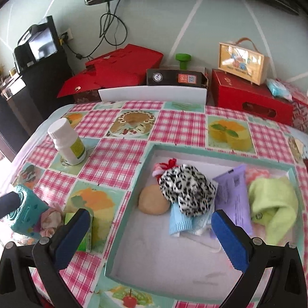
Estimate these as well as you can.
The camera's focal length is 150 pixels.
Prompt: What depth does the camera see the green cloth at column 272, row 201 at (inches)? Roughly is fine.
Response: 5 in.

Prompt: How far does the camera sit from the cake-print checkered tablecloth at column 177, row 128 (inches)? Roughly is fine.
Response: 14 in.

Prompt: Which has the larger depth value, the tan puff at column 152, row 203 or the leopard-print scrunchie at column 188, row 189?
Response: The tan puff.

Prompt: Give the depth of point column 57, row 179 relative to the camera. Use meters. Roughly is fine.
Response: 0.28 m.

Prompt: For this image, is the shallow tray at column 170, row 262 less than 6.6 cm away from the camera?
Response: No.

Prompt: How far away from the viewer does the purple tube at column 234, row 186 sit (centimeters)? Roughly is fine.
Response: 19 cm.

